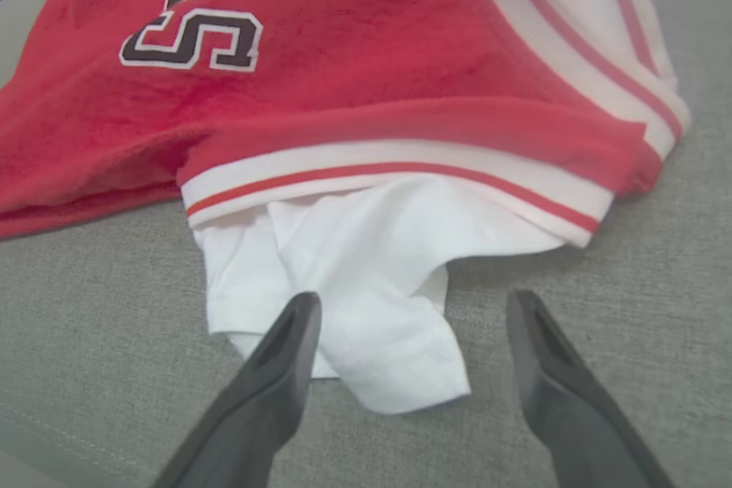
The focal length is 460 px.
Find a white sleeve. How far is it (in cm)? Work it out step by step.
Location: (344, 274)
Endpoints: (368, 188), (403, 412)
Span in pixels = sqrt((403 - 368)^2 + (412 - 188)^2) = 227 px
True span ≈ 6.4 cm
Depth = focal length * true span / span in pixels = 460 * 6.4 / 227 = 13.0 cm
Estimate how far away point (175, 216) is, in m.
0.196
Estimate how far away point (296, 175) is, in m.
0.155
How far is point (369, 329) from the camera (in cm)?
12.6
